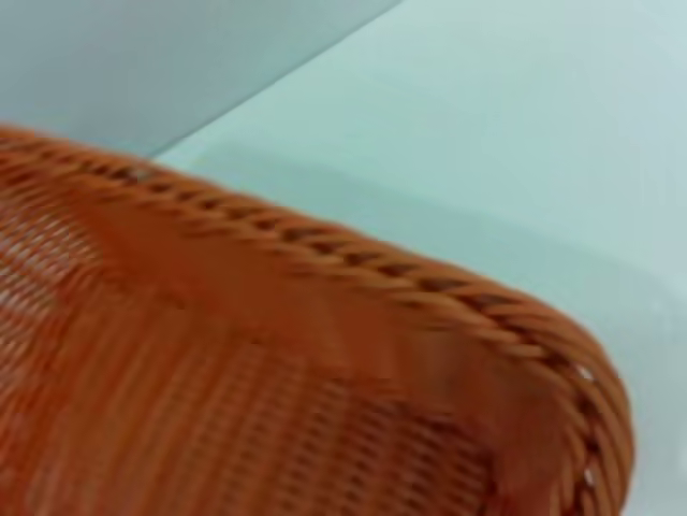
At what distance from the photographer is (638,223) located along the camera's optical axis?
0.266 meters

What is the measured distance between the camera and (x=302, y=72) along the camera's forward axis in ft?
1.238

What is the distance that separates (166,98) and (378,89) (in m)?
0.125

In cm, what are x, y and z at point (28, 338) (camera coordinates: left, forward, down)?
(16.6, 33.7, 4.0)

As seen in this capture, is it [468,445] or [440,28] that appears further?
[440,28]

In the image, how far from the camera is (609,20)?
0.305 m

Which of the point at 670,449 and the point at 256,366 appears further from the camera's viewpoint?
the point at 256,366

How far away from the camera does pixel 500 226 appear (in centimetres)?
28.3

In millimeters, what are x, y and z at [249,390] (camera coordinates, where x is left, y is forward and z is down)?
(47, 300, 60)

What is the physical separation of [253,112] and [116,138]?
0.086 meters

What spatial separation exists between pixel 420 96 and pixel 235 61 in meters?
0.110

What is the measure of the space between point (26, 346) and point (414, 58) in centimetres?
24.9

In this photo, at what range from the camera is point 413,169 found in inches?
12.37

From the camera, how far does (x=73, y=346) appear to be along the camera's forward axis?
0.340 metres

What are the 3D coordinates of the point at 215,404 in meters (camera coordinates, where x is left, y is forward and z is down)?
(0.063, 0.304, 0.068)

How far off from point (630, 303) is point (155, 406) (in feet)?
0.715

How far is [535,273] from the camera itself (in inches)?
10.64

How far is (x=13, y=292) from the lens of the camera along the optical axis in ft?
1.073

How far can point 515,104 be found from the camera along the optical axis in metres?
0.305
